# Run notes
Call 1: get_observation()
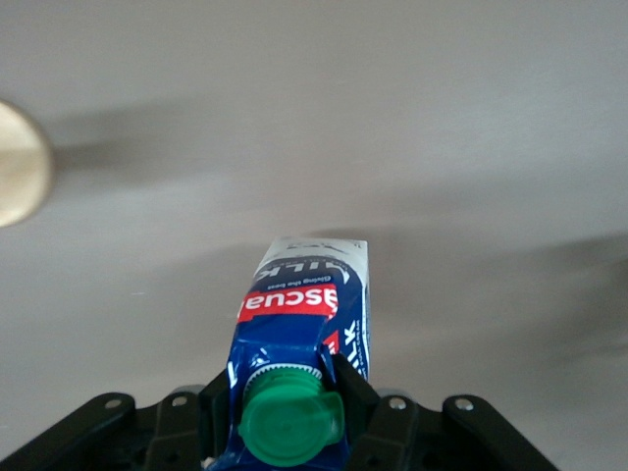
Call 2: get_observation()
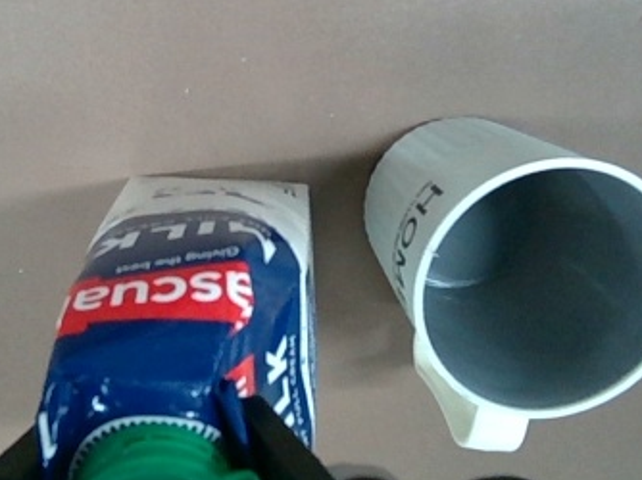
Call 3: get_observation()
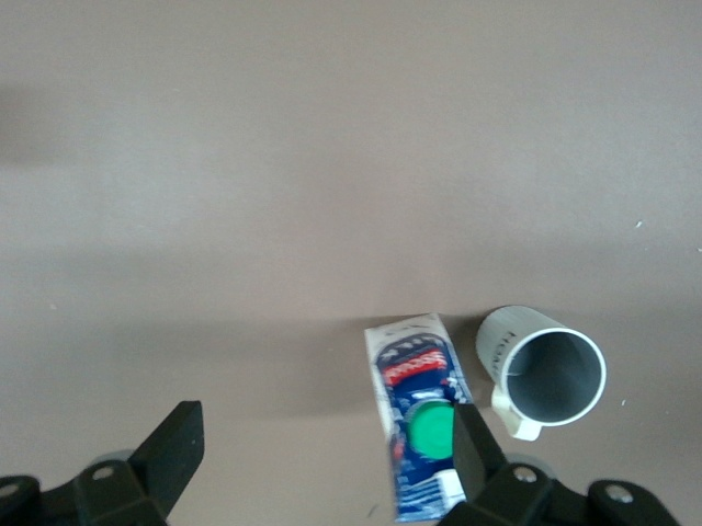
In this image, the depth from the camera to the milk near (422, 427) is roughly 244 millimetres.
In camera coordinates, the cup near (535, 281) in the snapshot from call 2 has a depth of 310 millimetres.
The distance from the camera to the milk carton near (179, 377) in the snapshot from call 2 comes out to 134 millimetres.
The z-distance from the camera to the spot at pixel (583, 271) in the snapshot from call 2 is 285 millimetres.
